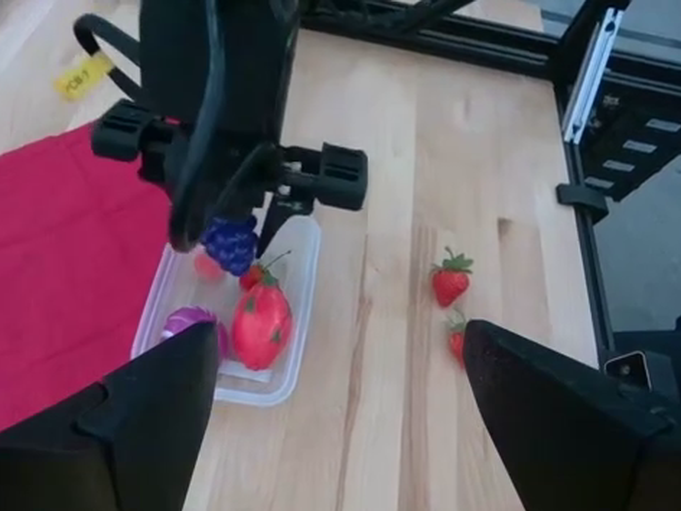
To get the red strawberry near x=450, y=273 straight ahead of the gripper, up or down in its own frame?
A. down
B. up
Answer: A. down
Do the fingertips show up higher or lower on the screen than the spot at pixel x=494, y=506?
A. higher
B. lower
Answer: A. higher
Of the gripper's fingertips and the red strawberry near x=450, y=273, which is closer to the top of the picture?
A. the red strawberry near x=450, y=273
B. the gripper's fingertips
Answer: A. the red strawberry near x=450, y=273
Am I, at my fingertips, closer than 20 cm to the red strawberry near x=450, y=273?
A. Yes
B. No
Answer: B. No
